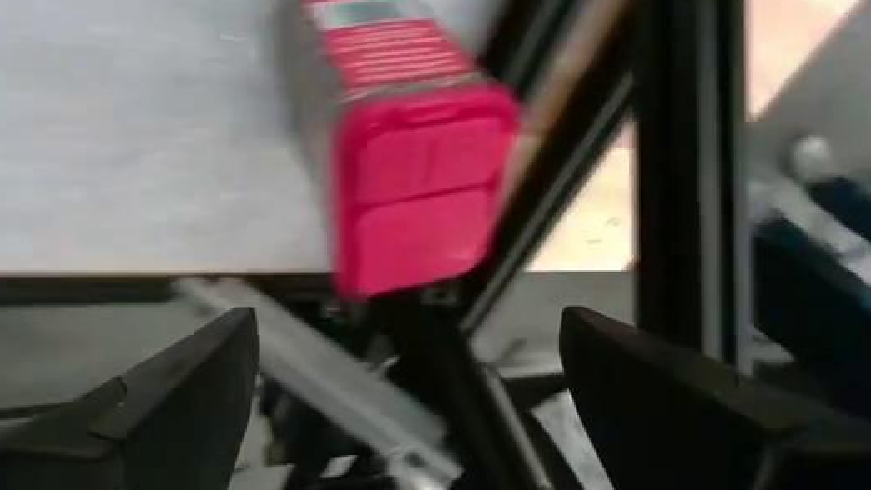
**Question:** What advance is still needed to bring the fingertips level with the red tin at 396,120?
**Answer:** Approximately 3.9 centimetres.

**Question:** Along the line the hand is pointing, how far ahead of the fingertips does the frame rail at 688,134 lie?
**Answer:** Approximately 5.6 centimetres.

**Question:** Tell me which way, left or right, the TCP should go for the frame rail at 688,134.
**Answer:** Right.

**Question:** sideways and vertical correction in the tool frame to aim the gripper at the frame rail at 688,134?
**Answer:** Right by 8.1 centimetres / up by 3.0 centimetres.

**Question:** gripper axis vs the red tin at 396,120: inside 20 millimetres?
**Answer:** No.

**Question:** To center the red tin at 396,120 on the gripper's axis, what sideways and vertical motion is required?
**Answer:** Left by 0.2 centimetres / up by 3.6 centimetres.

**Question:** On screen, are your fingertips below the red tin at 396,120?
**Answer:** Yes.

